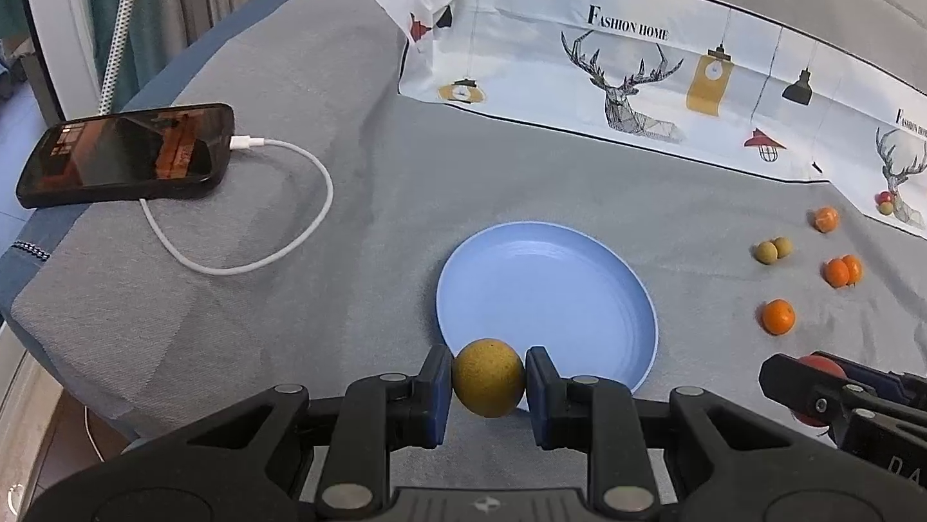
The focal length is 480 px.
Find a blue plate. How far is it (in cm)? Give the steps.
Pixel: (528, 283)
Edges: (440, 275), (656, 321)
Span in pixels = √((656 - 440)² + (321 - 275)²) = 221 px
Physical span ≈ 19.7 cm
Depth = focal length · physical span / span in pixels = 480 · 19.7 / 221 = 42.8 cm
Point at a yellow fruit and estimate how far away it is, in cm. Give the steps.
Pixel: (488, 376)
Edges: (488, 338), (488, 417)
Span in pixels = 417 - 338 = 79 px
Physical span ≈ 2.2 cm
Depth = focal length · physical span / span in pixels = 480 · 2.2 / 79 = 13.4 cm
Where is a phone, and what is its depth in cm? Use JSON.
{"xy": [170, 152], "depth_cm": 24.1}
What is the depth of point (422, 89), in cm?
60.4
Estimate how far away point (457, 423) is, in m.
0.341
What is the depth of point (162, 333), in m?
0.199
